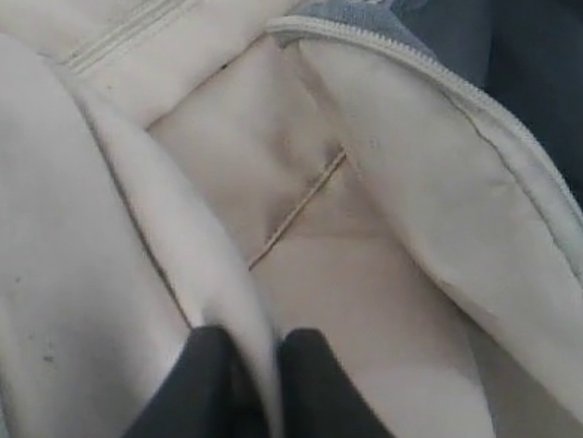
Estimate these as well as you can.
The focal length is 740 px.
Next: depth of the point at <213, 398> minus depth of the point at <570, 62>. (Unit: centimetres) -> -22.7 centimetres
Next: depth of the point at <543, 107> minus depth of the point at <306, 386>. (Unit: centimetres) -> 22.8 centimetres
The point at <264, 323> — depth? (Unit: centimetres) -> 11.3 centimetres
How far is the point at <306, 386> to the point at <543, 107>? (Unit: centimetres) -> 26.0 centimetres
